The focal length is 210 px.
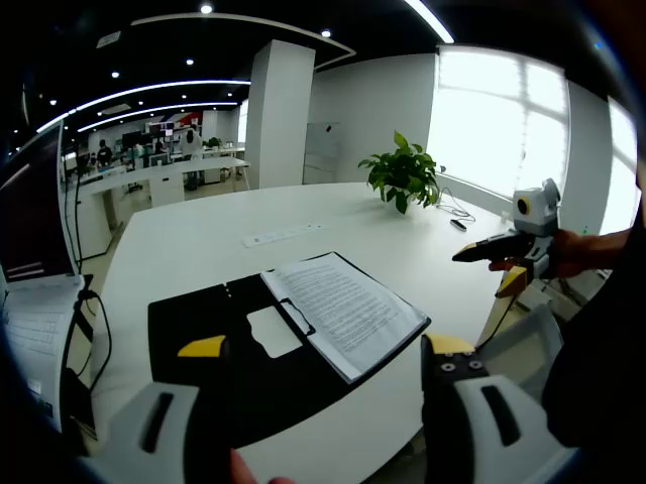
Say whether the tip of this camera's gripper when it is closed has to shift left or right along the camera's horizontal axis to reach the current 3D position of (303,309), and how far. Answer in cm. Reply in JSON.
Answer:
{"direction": "left", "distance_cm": 4.3}

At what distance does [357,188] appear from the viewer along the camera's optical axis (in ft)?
4.640

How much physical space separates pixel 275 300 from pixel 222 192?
4.055 meters

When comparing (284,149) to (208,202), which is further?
(284,149)

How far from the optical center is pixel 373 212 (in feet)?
3.135

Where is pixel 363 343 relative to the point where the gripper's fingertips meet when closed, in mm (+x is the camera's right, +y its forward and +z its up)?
(59, 196, -105)

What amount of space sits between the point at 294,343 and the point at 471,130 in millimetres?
2645

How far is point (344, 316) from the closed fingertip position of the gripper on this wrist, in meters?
0.263

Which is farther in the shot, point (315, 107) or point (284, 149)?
point (315, 107)

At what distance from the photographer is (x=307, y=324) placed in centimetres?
34.4

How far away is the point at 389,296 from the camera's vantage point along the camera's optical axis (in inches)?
16.47

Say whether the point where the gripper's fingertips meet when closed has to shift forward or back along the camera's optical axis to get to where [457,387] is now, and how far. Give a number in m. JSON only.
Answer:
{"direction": "back", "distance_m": 0.066}

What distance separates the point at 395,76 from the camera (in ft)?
7.027

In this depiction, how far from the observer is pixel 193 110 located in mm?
5273

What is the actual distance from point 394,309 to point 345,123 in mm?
3272

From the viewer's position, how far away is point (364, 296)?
416mm

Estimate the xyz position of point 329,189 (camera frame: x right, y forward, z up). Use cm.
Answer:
(2.7, 128.3, 32.6)

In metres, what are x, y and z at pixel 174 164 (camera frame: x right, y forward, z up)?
(-2.110, 2.279, 1.078)

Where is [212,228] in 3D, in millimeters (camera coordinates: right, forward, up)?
(-383, 651, 46)

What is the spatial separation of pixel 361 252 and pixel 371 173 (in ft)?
1.813

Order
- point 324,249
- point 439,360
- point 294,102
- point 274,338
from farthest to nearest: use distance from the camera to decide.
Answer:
1. point 294,102
2. point 324,249
3. point 274,338
4. point 439,360

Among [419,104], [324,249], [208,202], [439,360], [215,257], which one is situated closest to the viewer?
[439,360]

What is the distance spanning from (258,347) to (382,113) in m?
3.062

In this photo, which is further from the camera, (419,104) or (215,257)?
(419,104)

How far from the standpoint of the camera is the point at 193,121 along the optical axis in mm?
5549

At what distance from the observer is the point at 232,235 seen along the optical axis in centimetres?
62.0

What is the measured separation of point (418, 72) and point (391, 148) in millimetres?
1205
